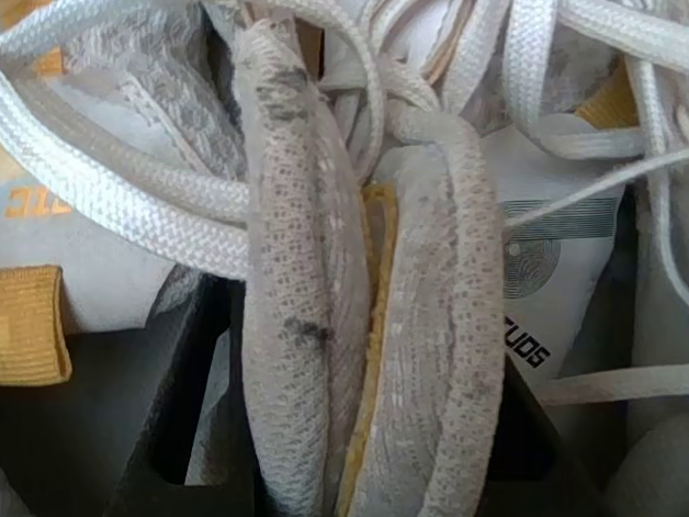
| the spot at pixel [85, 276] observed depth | 14.1cm |
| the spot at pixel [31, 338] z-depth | 14.0cm |
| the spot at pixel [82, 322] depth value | 14.4cm |
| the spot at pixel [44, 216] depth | 13.9cm |
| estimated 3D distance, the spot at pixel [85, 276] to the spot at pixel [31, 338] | 1.7cm |
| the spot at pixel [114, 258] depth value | 14.0cm |
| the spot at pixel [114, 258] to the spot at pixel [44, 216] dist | 1.7cm |
